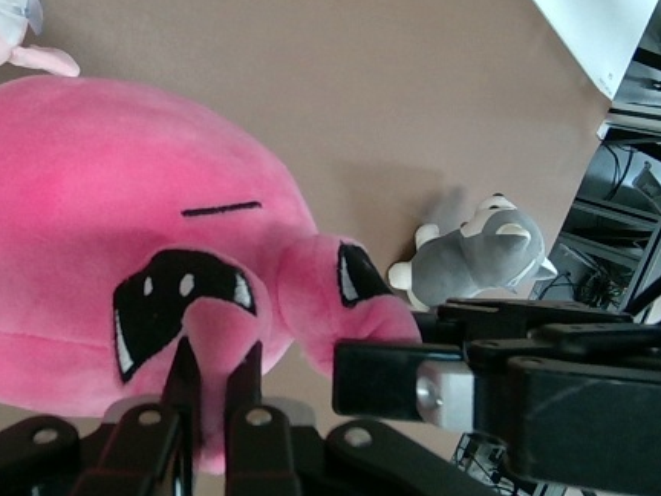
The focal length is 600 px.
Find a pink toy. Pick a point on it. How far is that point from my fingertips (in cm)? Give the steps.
Where the fingertips would meet: pixel (218, 396), depth ≈ 16.4 cm
Pink toy: pixel (55, 227), depth ≈ 19.2 cm
Ahead = object depth - fingertip depth = 19.2 - 16.4 = 2.8 cm
Right of the fingertips ≈ -5.5 cm
Down from the fingertips ≈ -4.4 cm
Straight-line distance = √(ahead² + right² + down²) = √(2.8² + (-5.5)² + (-4.4)²) = 7.6 cm
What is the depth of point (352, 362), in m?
0.188
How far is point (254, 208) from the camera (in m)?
0.207
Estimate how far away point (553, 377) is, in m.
0.171
